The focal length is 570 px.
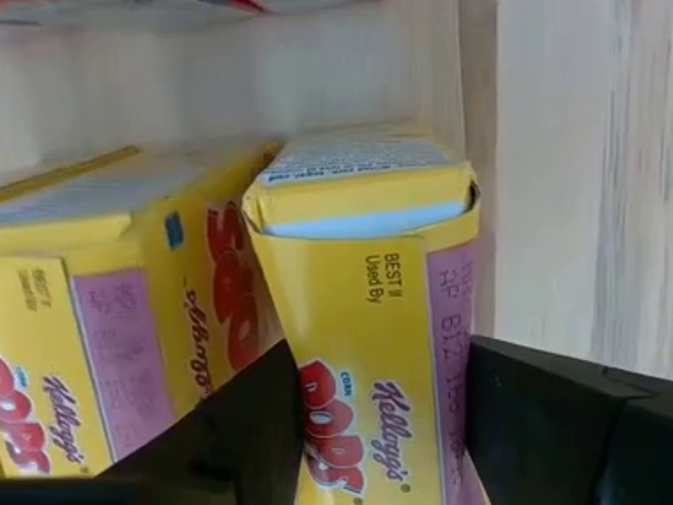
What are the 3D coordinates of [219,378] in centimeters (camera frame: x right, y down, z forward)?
(-2.7, 2.9, 13.0)

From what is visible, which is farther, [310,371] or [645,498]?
[310,371]

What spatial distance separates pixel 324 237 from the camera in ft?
0.286

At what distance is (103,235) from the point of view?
0.319 feet

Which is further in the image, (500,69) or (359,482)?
(500,69)

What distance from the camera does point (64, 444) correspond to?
0.346 feet

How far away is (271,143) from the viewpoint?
19.3 cm

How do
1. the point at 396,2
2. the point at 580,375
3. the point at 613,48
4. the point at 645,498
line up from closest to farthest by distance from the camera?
1. the point at 645,498
2. the point at 580,375
3. the point at 396,2
4. the point at 613,48

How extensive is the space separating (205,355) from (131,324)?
0.086 feet

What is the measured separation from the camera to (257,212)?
89 mm

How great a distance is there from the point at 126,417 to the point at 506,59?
19.9cm

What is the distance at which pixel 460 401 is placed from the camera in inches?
3.80

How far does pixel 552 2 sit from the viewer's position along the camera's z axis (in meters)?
0.224

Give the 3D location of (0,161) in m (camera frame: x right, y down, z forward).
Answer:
(-0.134, -0.036, 0.225)

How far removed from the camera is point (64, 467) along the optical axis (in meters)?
0.107

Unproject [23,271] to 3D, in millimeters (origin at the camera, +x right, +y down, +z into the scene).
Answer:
(-53, 3, 95)

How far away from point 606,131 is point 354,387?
0.633ft

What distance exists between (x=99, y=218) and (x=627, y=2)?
21.5cm

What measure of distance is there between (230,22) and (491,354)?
0.515 feet

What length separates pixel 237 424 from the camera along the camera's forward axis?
0.069 m

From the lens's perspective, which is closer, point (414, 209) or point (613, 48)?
point (414, 209)

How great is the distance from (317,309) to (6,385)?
61 mm

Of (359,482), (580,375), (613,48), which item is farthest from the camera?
(613,48)
